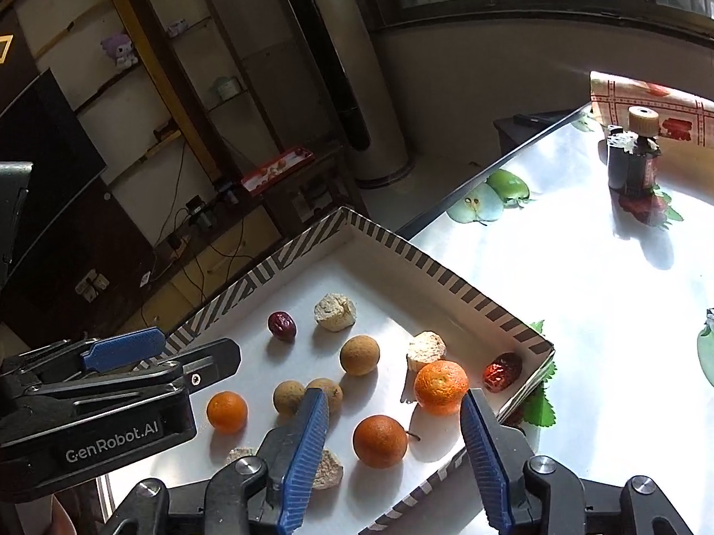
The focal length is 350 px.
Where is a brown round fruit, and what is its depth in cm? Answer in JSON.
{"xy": [358, 356], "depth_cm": 23.0}
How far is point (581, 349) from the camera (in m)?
0.21
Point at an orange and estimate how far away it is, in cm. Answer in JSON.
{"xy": [441, 384], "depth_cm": 19.7}
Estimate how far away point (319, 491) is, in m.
0.20
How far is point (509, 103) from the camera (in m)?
1.31
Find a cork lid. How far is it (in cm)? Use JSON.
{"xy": [642, 120], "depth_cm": 23.2}
